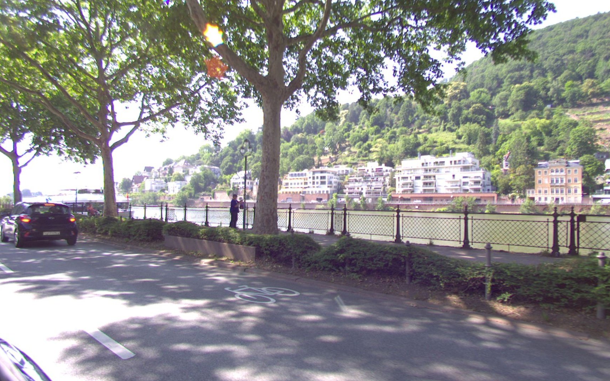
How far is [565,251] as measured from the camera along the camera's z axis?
9162 millimetres

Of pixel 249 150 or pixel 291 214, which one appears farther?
pixel 291 214

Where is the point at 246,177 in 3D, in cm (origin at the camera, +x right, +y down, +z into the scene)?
(-242, -51, 1455)

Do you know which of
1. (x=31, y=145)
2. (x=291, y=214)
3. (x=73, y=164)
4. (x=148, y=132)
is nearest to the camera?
(x=291, y=214)

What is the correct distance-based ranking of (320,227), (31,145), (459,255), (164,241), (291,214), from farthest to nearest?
1. (31,145)
2. (291,214)
3. (320,227)
4. (164,241)
5. (459,255)

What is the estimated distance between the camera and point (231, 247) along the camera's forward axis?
8977mm

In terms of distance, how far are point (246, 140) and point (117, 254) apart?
20.8 ft

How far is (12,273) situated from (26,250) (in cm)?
464

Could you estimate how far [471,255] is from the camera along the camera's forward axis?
929 cm

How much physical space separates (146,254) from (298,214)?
7347 millimetres

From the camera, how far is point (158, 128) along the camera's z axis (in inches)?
1136

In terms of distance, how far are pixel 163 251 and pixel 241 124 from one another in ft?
56.0

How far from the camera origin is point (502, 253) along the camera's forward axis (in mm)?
9659

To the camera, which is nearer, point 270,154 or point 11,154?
point 270,154

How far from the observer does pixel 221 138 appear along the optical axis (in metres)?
26.9

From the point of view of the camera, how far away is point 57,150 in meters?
42.2

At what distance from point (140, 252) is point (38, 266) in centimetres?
290

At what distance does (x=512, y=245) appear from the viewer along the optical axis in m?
9.93

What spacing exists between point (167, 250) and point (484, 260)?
8890 mm

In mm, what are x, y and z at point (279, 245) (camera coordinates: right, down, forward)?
(-553, 1187, 7799)

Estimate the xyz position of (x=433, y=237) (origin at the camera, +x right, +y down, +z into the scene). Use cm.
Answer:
(420, 150, 1148)

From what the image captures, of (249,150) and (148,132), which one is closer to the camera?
(249,150)

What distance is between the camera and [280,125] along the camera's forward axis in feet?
38.1
